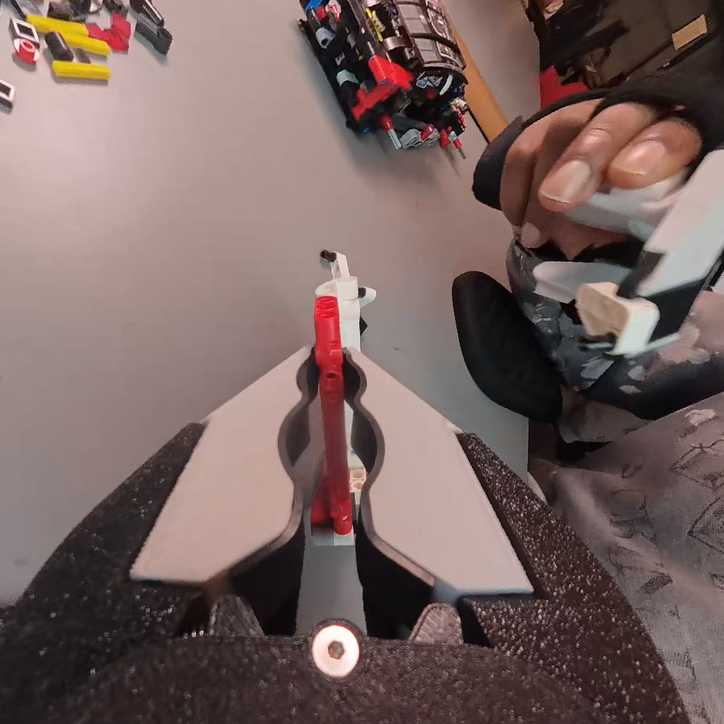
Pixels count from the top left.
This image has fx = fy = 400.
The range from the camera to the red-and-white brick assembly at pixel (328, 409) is 5.1 inches.
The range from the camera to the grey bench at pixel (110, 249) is 5.9 inches.
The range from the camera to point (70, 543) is 2.5 inches.
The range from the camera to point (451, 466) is 3.4 inches.
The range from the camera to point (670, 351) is 15.3 inches.
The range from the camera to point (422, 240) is 14.1 inches.
